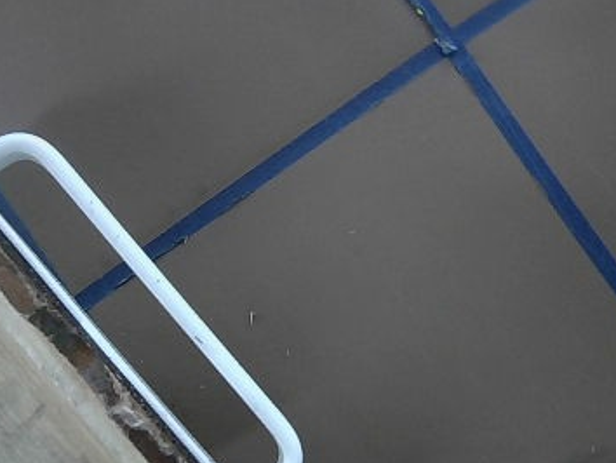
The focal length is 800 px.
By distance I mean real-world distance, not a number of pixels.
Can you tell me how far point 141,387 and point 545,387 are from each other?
0.779ft

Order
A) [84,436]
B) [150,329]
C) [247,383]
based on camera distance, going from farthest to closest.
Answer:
1. [150,329]
2. [84,436]
3. [247,383]

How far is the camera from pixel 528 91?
1.419 feet

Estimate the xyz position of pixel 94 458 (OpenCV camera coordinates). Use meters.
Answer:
(-0.086, 0.091, 0.313)

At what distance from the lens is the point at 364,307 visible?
0.424 m

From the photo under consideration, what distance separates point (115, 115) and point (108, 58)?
3.0 centimetres

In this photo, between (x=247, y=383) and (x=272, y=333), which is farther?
(x=272, y=333)

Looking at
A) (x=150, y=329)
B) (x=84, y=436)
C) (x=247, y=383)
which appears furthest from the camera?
(x=150, y=329)

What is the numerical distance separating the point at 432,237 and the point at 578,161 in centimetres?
8.5

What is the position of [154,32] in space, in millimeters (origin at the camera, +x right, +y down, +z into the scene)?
(-81, -105, 428)

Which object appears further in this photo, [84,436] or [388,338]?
[388,338]

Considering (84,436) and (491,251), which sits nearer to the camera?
(84,436)

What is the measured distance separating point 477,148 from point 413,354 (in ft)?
0.368

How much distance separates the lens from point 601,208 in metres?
0.431

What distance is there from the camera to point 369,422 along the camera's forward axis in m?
0.421

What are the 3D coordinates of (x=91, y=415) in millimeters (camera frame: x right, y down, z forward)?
(-76, 64, 273)

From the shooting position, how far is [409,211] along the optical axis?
427mm

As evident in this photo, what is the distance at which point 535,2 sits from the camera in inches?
17.13

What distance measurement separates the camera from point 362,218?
42.7cm

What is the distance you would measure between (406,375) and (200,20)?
21.5cm

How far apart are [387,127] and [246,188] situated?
80 mm

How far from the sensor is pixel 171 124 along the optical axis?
1.399ft

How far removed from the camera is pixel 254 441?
0.419m
